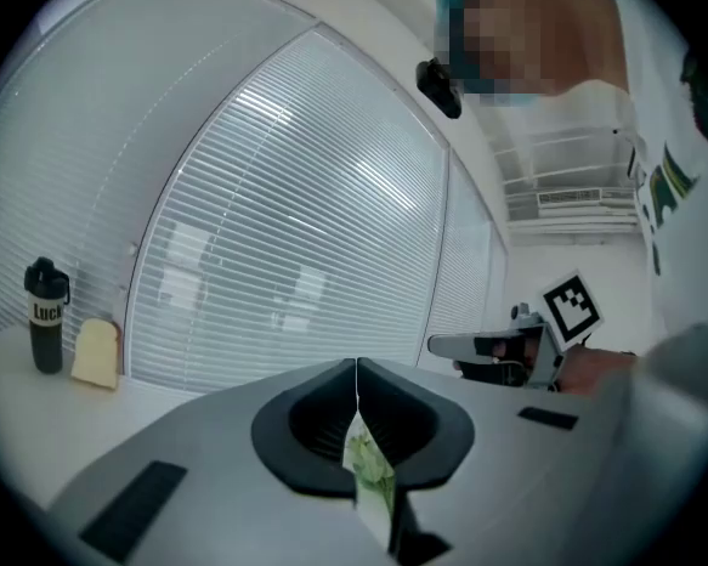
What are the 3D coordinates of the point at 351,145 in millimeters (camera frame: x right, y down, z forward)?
(-11, -507, 573)

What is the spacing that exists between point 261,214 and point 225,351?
1.235ft

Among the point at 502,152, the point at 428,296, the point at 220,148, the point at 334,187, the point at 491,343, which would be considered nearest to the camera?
the point at 491,343

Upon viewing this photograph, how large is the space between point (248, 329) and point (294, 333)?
0.13 metres

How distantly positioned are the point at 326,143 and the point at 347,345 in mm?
706

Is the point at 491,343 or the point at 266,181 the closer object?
the point at 491,343

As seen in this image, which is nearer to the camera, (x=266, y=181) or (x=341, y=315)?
(x=266, y=181)

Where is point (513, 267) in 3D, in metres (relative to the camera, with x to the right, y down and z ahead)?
(2.470, -0.215, 2.298)

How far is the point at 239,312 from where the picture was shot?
1.421 ft

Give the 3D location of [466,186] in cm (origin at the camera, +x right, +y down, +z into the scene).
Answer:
(87.4, -74.4, 117.3)

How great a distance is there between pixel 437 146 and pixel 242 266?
124.5cm

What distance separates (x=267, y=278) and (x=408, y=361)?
750mm

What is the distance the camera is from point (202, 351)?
1.234 feet

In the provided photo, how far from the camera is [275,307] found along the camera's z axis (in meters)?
0.49

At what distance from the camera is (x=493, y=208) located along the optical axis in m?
1.66

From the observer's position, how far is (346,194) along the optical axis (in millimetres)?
584

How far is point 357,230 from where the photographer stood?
0.62 meters

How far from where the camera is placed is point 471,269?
4.112 ft

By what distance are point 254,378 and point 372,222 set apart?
0.64 metres

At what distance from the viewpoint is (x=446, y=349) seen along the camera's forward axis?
0.595 ft

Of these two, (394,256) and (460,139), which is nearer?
(394,256)

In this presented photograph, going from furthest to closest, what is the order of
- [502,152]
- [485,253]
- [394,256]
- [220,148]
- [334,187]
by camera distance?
[502,152] > [485,253] > [394,256] > [334,187] > [220,148]

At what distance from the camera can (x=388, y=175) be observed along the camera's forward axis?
0.69 metres
